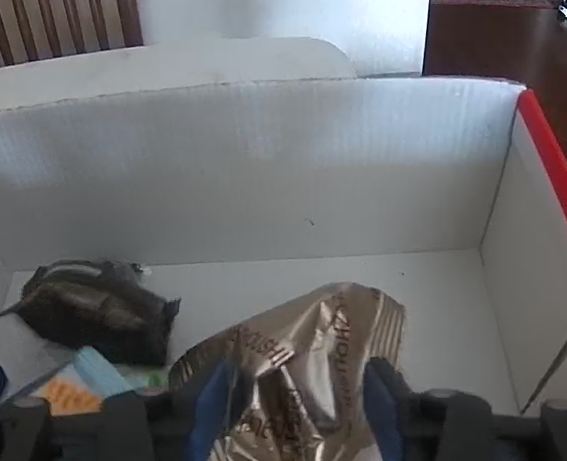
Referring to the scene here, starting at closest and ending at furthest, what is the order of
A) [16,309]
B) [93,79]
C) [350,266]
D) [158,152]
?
[16,309] < [158,152] < [350,266] < [93,79]

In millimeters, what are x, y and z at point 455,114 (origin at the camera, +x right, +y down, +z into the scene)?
(73, -50, 227)

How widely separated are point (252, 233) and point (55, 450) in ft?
0.672

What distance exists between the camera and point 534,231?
21.0cm

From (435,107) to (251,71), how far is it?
0.233 metres

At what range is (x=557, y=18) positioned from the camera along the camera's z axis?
2.083 meters

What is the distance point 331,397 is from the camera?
0.474 ft

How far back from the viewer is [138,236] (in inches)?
11.06

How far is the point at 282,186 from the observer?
0.259m

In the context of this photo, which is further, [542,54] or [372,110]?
[542,54]

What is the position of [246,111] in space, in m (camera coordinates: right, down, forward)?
(-0.015, -0.050, 0.228)

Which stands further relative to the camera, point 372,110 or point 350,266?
point 350,266

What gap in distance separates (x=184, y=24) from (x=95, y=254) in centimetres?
93.5

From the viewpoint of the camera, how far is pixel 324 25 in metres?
1.133

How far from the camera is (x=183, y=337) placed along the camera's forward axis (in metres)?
0.267

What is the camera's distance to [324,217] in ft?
0.897

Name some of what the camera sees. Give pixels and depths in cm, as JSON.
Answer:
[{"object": "crinkled bronze snack bag", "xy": [304, 371], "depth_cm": 14.5}, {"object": "white cardboard box", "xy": [236, 170], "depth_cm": 25.1}]

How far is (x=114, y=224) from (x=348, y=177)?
0.119m
